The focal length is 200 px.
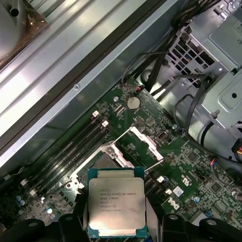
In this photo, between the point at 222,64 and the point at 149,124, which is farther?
the point at 149,124

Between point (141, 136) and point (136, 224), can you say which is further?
point (141, 136)

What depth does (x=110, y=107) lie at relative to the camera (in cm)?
31.4

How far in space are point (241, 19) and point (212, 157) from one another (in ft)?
0.619

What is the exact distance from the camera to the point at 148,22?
0.570ft

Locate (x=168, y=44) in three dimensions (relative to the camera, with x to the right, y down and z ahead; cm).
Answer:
(7.0, -11.2, 30.0)

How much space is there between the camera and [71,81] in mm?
163

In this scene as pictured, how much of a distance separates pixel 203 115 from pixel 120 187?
23.7cm

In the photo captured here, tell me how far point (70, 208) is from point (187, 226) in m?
0.232

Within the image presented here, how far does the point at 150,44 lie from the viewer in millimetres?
290

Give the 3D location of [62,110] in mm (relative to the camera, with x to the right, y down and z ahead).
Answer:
(-63, -11, 212)

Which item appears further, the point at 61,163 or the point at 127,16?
the point at 127,16

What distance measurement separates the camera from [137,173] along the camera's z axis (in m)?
0.166

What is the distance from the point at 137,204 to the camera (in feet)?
0.481

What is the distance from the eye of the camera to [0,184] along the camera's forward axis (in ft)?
0.808

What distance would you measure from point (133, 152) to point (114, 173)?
15.3 cm

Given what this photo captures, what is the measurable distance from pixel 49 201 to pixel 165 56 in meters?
0.294

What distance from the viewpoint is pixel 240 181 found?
0.315 meters

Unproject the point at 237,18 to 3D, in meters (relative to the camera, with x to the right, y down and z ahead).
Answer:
(0.139, -0.122, 0.249)

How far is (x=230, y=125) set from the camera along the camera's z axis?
23.9 cm

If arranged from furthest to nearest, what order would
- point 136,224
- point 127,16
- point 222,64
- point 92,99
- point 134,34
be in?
point 127,16 > point 92,99 > point 222,64 > point 134,34 > point 136,224

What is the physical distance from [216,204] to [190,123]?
0.129 metres

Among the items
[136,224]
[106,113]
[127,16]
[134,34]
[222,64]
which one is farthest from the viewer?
[127,16]
